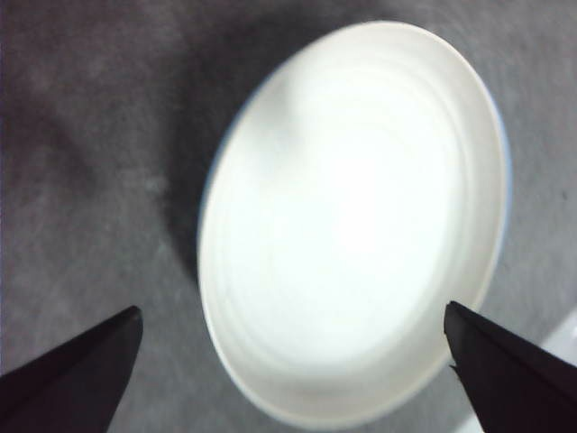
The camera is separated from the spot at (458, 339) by 11.2 centimeters.
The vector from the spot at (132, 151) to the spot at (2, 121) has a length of 4.7 centimeters.
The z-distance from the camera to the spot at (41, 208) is 16.5 centimeters.
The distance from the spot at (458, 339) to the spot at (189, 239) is 12.9 centimeters.
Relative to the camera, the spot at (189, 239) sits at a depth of 19.6 centimeters.
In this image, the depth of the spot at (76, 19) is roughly 15.7 centimeters.
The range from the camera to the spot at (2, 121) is 15.3 centimeters.
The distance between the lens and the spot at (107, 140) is 17.1 centimeters.
